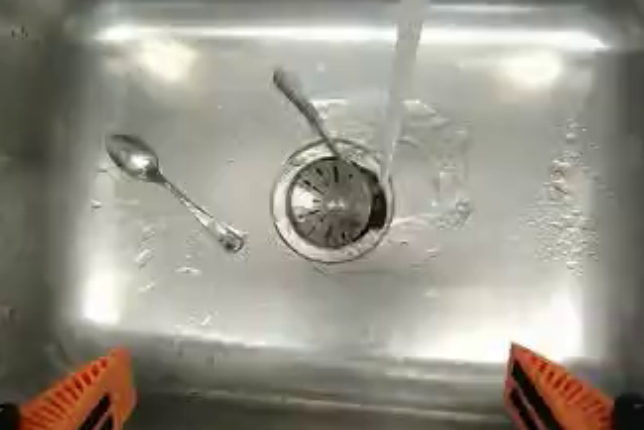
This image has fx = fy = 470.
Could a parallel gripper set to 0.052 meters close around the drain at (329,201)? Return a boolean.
False
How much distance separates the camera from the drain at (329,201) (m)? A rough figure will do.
About 0.44 meters.
